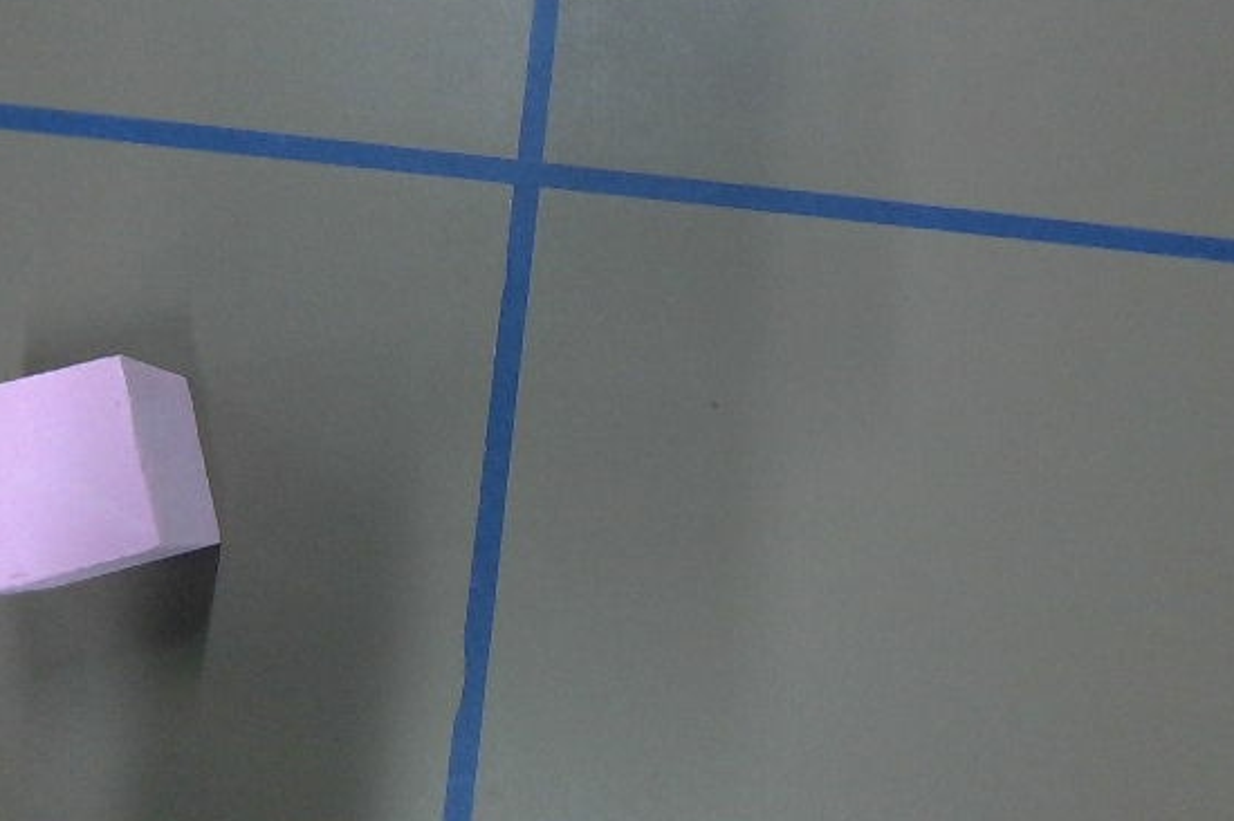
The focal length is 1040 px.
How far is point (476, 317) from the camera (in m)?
0.399
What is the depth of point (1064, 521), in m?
0.407
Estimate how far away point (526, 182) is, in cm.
40.8
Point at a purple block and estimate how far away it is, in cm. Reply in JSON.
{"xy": [72, 467], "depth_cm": 32.2}
